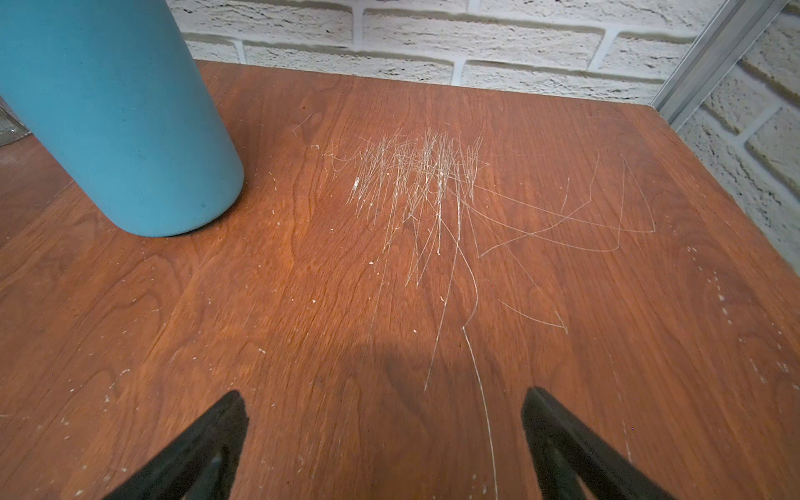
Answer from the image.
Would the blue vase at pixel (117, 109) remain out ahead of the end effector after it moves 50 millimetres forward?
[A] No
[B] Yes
B
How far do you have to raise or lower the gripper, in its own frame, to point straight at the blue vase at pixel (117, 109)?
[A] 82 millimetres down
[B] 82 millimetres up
B
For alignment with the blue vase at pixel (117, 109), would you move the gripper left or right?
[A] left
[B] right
A
